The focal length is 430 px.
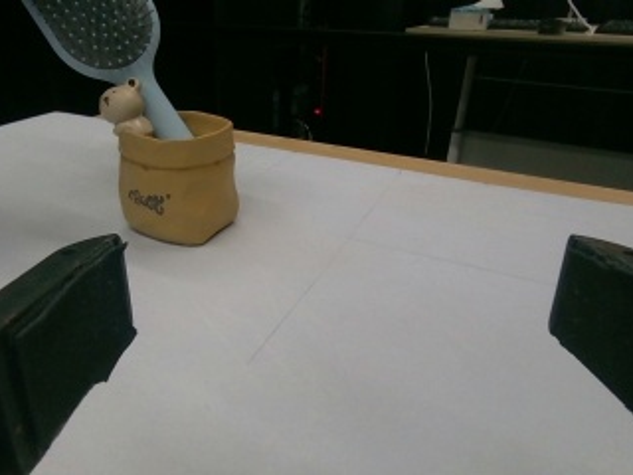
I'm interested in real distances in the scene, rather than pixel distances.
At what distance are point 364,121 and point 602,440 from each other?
1.677 m

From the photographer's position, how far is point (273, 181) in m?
0.406

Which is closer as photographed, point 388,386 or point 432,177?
point 388,386

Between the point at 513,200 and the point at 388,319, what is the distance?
0.203 metres

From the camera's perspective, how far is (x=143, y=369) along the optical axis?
20.1cm

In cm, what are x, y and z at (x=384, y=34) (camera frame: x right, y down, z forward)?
(16.7, -50.0, 106.1)

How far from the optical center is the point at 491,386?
0.646 ft

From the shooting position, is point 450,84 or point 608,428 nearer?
point 608,428

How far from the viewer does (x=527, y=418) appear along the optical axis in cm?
18.2

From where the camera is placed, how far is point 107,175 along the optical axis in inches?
16.19

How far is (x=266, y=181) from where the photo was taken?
40.6 cm

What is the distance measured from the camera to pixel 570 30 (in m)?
1.176

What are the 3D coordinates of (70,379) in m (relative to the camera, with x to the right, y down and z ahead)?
(-0.039, 0.022, 0.066)

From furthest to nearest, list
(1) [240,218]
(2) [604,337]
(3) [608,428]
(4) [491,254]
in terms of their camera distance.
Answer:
(1) [240,218]
(4) [491,254]
(3) [608,428]
(2) [604,337]

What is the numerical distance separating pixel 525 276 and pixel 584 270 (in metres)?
0.208

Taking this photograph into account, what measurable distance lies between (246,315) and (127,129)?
0.471 feet

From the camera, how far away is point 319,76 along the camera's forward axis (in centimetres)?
198.0

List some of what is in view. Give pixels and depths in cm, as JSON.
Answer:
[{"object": "pot", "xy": [180, 183], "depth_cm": 27.4}]
